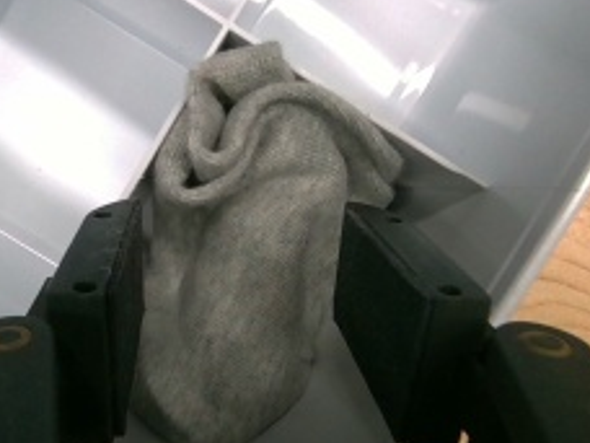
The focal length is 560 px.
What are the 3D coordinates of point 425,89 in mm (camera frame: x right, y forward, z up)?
(36, 170, 38)

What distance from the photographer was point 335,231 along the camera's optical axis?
102 millimetres

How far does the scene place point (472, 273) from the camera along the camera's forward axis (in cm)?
10.6

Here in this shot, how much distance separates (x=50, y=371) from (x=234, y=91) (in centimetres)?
5.6

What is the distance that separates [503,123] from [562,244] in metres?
0.071

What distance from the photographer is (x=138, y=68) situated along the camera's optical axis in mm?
155

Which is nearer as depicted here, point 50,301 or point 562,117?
point 50,301

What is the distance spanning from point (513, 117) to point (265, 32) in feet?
0.234

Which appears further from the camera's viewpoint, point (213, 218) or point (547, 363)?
point (213, 218)

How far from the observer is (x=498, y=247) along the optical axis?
10.3 centimetres

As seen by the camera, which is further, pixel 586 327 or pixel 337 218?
pixel 586 327

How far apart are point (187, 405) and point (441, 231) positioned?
63mm

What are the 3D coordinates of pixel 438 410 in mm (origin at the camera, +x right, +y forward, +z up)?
(18, 75, -24)

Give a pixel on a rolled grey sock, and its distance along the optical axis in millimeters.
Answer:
[257,123], 95 millimeters

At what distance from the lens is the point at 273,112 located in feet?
0.316

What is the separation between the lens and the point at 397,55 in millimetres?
168

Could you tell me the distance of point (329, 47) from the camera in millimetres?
164

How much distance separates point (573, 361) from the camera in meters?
0.067
